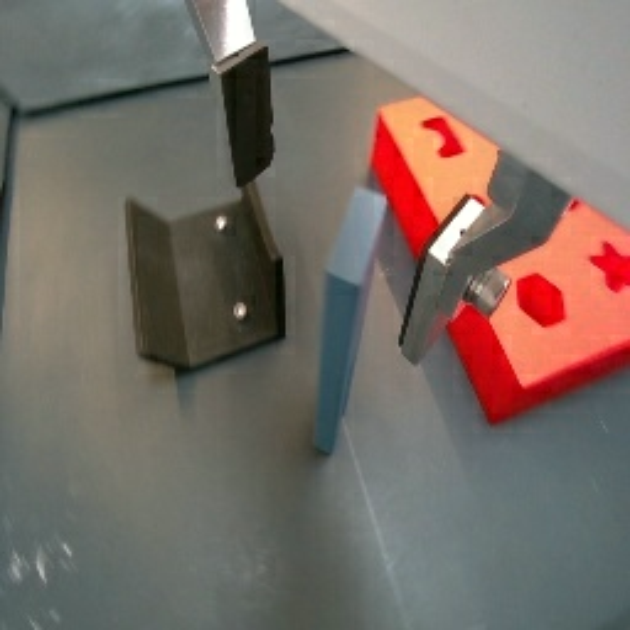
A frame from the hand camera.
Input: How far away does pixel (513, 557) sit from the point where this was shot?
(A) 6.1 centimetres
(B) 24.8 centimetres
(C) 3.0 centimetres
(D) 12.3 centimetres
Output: B
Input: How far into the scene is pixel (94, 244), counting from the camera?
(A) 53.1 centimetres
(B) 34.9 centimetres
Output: B
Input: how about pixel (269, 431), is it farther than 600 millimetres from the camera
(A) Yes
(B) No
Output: B
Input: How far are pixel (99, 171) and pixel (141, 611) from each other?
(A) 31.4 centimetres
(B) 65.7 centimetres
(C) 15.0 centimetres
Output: A
